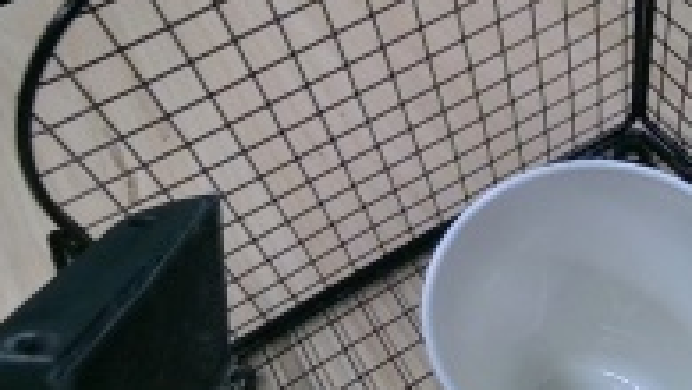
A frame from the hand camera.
Does the surface at (388, 253) appear deeper in the image than the cup @ (597, 349)? Return a boolean. -> True
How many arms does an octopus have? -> Eight
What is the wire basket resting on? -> The wire basket is on a light wood-look surface.
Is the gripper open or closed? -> Can't tell; only one dark finger-like part is visible.
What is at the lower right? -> A white, round, open container, like a cup or bowl.
